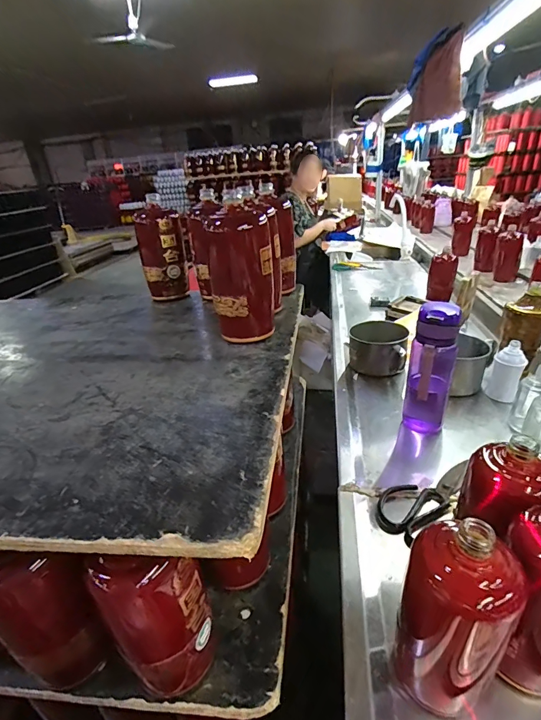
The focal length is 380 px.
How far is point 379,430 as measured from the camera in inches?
27.90

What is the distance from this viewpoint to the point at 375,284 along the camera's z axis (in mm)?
1602

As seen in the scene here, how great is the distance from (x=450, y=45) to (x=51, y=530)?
1.485 m

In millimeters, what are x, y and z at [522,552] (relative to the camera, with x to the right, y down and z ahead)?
(211, 161, 316)

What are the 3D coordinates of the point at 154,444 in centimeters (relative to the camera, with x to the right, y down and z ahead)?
(-10.3, 7.5, 33.9)

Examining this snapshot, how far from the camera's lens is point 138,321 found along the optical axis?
63.6 cm

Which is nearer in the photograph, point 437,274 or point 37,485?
point 37,485

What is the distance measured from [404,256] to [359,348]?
111.0 centimetres

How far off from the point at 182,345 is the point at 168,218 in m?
0.276

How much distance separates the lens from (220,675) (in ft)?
1.160

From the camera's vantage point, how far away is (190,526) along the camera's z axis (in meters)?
0.257

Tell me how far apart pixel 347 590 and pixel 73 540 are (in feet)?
1.011

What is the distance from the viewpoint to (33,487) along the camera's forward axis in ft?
0.999

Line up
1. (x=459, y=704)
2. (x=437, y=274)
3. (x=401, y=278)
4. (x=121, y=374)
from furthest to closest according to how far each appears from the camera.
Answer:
(x=401, y=278) → (x=437, y=274) → (x=121, y=374) → (x=459, y=704)

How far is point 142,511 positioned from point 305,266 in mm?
2198

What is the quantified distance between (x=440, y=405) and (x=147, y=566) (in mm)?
541

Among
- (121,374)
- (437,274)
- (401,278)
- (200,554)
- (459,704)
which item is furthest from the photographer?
(401,278)

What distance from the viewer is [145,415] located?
1.252 ft

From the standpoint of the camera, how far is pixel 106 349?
1.791ft

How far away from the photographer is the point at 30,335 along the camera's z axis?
2.106 feet

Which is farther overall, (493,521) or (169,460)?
(493,521)

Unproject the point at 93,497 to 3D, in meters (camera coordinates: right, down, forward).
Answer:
(-0.134, 0.104, 0.288)

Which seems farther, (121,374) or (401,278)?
(401,278)
